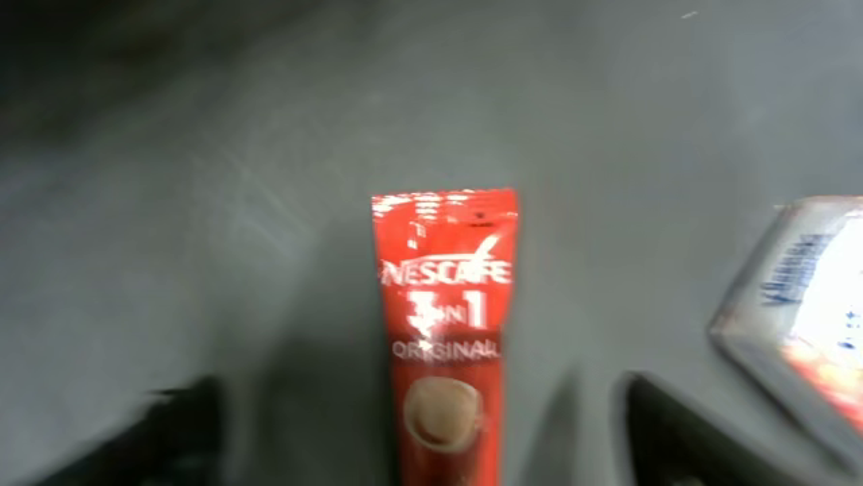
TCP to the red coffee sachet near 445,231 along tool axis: 1.1 in
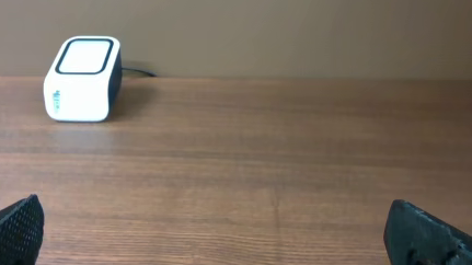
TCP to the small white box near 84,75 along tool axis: 14.9 in
